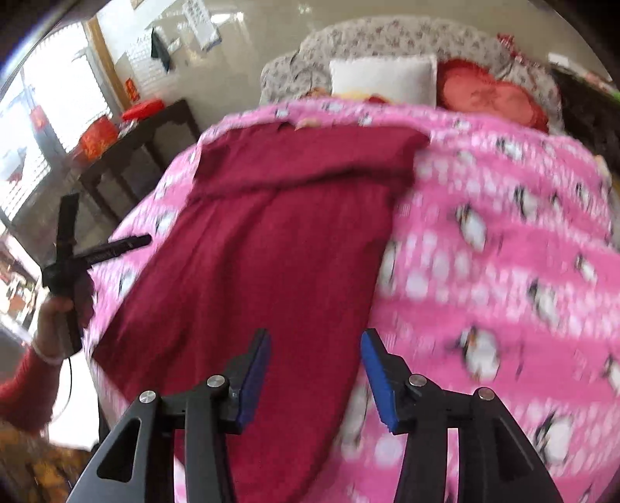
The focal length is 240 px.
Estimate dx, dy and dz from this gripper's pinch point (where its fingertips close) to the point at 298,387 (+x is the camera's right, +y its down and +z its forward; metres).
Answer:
(-0.011, 0.046, 0.032)

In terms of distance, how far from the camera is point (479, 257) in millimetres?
191

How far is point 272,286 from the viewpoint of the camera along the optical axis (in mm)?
223

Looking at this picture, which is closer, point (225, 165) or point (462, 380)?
point (462, 380)

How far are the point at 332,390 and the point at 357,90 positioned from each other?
87.3 centimetres

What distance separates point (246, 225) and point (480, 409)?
0.952 ft

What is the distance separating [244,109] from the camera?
1.320 metres

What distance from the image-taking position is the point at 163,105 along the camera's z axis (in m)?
1.390

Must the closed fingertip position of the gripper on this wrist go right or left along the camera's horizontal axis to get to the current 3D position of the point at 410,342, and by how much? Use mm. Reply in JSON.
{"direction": "right", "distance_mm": 73}

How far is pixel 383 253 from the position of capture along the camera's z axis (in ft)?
0.678

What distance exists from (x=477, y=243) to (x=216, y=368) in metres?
0.275

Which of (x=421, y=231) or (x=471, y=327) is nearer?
(x=471, y=327)

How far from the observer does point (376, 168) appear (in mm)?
221

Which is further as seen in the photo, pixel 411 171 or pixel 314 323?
pixel 411 171

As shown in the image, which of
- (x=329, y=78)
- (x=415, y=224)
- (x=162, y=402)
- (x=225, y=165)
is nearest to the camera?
(x=162, y=402)

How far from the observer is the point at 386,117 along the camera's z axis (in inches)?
14.80

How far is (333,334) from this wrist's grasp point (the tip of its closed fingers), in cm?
5.0

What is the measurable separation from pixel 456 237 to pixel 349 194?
0.121 m

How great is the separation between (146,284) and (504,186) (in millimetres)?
495

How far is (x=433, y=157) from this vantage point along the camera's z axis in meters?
0.240

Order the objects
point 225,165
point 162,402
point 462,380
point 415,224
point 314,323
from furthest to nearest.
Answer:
point 225,165 > point 415,224 > point 314,323 > point 462,380 > point 162,402

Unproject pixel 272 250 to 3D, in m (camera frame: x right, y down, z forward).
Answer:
(-0.042, -0.026, 0.249)

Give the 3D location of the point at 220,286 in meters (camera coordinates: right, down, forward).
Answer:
(-0.096, 0.013, 0.241)

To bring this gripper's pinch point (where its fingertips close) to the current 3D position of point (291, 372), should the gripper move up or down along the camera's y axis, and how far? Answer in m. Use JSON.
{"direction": "down", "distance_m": 0.037}

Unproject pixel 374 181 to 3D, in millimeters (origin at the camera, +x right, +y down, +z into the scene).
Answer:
(66, -98, 231)

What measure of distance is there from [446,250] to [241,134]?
41.5 cm

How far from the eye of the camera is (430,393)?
0.216ft
